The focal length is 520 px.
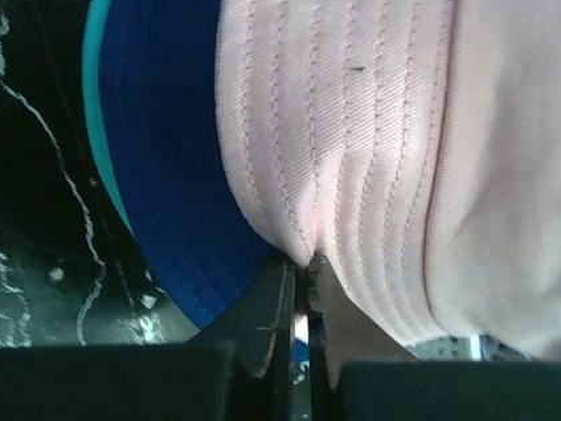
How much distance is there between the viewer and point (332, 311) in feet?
0.33

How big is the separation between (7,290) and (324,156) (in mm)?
154

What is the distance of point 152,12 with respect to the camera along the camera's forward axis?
15.3 cm

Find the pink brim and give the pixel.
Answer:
(416, 113)

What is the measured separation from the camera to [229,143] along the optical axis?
0.399 ft

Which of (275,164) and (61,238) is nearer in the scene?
(275,164)

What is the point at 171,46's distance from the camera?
0.497 feet

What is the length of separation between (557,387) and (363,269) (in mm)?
106

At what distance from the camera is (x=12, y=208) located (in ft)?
0.70

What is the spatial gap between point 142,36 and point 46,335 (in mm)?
137

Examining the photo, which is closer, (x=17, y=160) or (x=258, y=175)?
(x=258, y=175)

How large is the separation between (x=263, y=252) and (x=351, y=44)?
6.1cm

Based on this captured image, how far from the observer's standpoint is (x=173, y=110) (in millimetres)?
152

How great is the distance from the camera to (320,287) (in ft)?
0.37

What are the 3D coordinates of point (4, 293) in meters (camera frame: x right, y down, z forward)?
(-0.109, 0.033, 0.210)

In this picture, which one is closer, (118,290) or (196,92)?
(196,92)

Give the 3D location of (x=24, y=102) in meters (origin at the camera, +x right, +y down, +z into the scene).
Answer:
(-0.106, -0.045, 0.217)

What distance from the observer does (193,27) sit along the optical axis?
0.15 m
